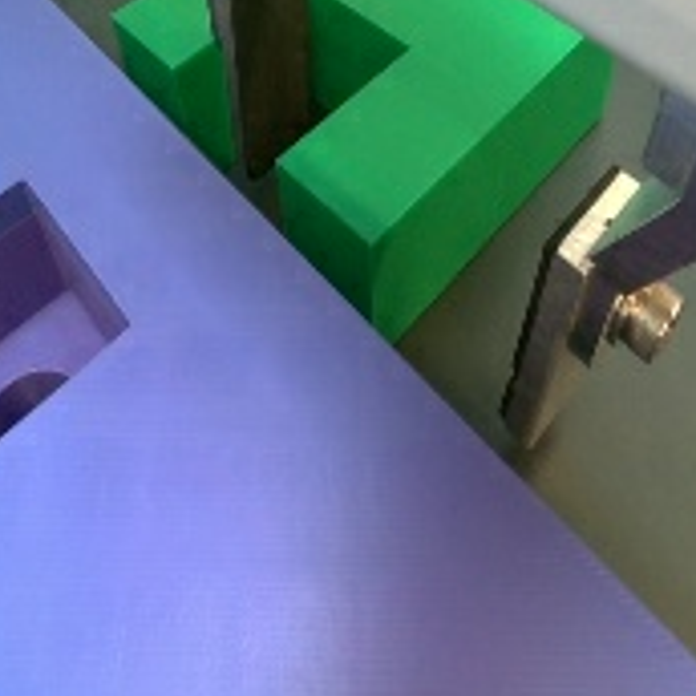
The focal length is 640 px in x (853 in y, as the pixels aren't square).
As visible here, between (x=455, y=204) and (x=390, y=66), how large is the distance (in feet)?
0.105

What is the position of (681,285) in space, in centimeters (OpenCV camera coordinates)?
(8.4, -1.2, 15.9)

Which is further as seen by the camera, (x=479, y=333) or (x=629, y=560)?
(x=479, y=333)

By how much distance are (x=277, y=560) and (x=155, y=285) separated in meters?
0.038

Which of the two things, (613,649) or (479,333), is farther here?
(479,333)

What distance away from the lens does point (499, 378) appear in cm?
14.7

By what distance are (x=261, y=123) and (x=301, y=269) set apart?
0.094 m

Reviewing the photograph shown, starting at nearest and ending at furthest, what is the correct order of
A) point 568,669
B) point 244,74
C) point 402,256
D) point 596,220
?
1. point 568,669
2. point 596,220
3. point 402,256
4. point 244,74

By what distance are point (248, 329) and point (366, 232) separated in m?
0.049

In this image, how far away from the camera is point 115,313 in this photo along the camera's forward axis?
0.094 meters

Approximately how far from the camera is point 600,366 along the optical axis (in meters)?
0.148

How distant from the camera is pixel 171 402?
81mm

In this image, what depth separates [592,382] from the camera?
146 mm

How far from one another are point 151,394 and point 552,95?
0.398 ft

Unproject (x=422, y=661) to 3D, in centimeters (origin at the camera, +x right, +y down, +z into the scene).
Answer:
(0.8, 2.4, 6.4)

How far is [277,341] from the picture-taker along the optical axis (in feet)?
0.278

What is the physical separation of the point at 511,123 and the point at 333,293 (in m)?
0.081

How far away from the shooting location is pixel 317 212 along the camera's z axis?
0.138 metres

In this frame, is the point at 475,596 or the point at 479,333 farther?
the point at 479,333

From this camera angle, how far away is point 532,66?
0.507 feet

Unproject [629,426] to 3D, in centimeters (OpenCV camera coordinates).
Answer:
(6.2, 1.3, 14.0)

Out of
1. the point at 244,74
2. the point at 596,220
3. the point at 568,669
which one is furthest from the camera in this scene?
the point at 244,74

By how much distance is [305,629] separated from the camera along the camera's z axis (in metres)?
0.066
